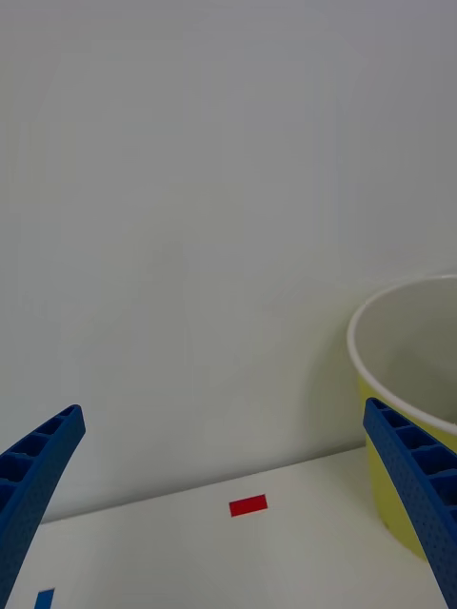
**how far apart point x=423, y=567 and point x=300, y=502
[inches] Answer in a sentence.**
The real-world distance between point x=423, y=567 and point x=300, y=502 is approximately 5.3 in.

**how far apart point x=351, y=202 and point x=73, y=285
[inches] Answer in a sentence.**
The real-world distance between point x=351, y=202 and point x=73, y=285 is approximately 10.3 in.

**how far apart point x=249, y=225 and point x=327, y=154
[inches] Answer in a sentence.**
The real-world distance between point x=249, y=225 and point x=327, y=154 is approximately 3.4 in.

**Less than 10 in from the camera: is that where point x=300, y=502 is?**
No

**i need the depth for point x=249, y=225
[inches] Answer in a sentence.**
The estimated depth of point x=249, y=225 from the camera is 13.1 in.

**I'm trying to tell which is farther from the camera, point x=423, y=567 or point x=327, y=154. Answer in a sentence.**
Looking at point x=423, y=567 and point x=327, y=154, the one further back is point x=423, y=567.

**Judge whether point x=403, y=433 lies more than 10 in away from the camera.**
No

